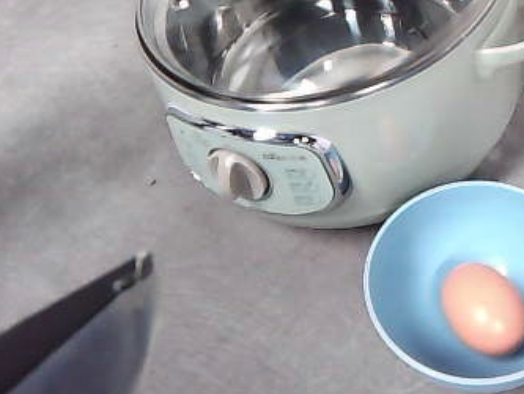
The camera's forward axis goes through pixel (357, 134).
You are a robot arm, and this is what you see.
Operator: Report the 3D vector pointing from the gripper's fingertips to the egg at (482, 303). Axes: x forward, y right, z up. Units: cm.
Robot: 24.9, 6.8, -6.5
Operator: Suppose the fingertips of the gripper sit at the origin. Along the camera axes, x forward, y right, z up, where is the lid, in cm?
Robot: 40.2, -4.8, 11.3
